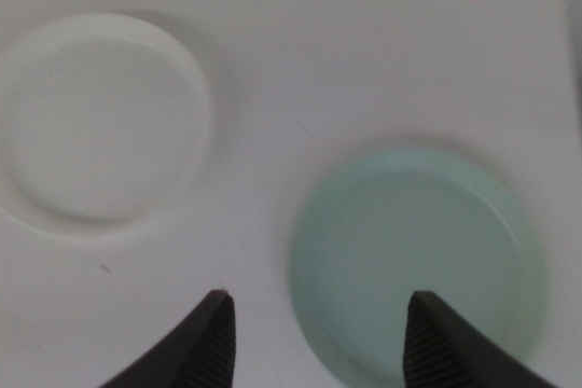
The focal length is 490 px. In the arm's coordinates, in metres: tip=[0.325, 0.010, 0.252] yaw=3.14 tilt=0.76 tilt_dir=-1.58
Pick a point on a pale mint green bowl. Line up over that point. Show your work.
Pale mint green bowl: at (412, 224)
Going straight down, the gripper lands at: (305, 382)
Error right in the picture ≈ 0.084 m
Error up in the picture ≈ 0.112 m
Picture right, in the arm's axes = (cos(yaw), sin(yaw)) = (cos(3.14), sin(3.14)) = (-1.000, 0.002)
Picture up, in the arm's axes = (-sin(yaw), cos(yaw)) = (-0.002, -1.000)
Move = error right × picture right + error up × picture up = 0.084 × (-1.000, 0.002) + 0.112 × (-0.002, -1.000) = (-0.084, -0.112) m
Target = tip + move = (0.325, 0.010) + (-0.084, -0.112) = (0.241, -0.102) m
Length of the move = √((-0.084)² + (-0.112)²) = 0.140 m
Lined up to begin with (within 0.02 m)? 0.140 ≥ 0.02, so no
